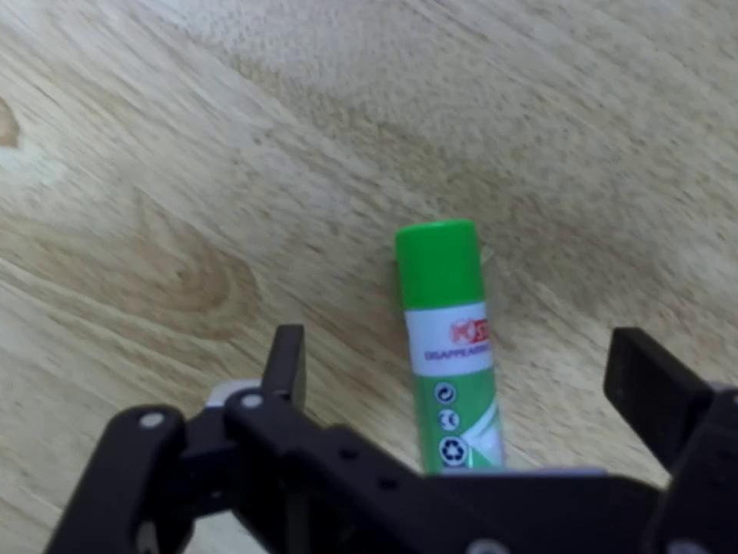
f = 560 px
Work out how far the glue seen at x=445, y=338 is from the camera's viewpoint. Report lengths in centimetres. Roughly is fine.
17
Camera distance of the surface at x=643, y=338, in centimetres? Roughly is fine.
15
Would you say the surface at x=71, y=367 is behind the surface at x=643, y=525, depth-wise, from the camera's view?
yes
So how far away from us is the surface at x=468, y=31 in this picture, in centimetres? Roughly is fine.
19
